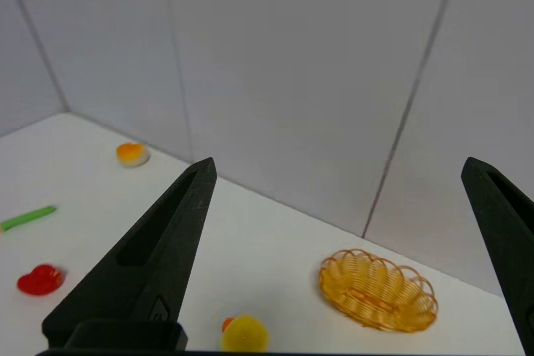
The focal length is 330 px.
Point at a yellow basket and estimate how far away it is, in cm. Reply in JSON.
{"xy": [375, 290], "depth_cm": 50.8}
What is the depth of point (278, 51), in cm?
47.1
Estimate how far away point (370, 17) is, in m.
0.387
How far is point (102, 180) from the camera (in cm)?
66.2
